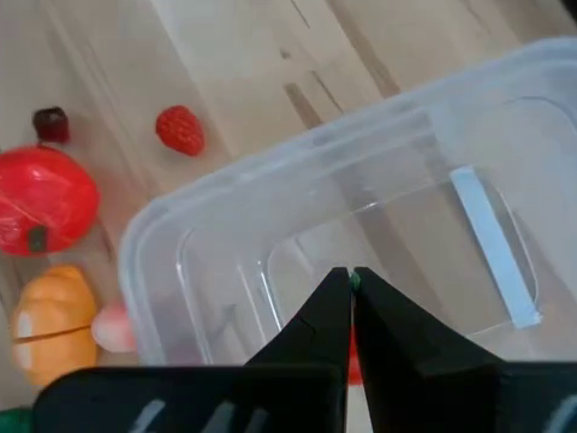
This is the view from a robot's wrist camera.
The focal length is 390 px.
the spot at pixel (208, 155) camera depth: 23cm
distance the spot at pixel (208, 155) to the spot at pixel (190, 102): 3cm
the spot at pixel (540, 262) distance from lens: 18cm
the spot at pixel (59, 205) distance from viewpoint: 21cm
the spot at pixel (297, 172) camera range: 22cm
